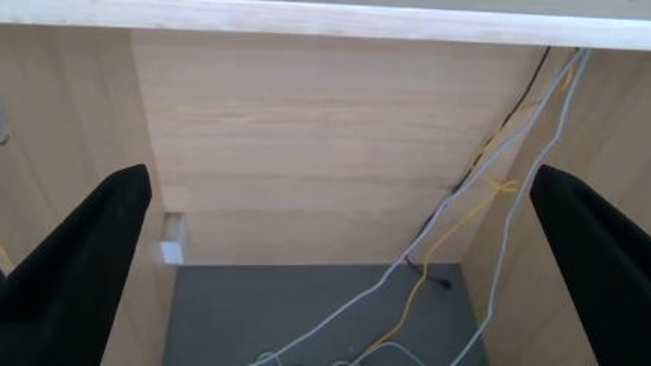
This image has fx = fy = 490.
Looking at the spot at pixel (428, 237) and the spot at pixel (431, 77), the one further back is the spot at pixel (428, 237).
The distance between the lens and the spot at pixel (508, 345) is 109 cm.
From the viewpoint of this photo, the spot at pixel (139, 85) is 86 cm away.
Of the two, the spot at pixel (489, 161) and the spot at pixel (231, 91), the farther is the spot at pixel (489, 161).
Judging by eye, the spot at pixel (92, 33) is 63 cm from the camera.
The distance of the spot at pixel (139, 85) from the spot at pixel (508, 345) is about 92 cm.
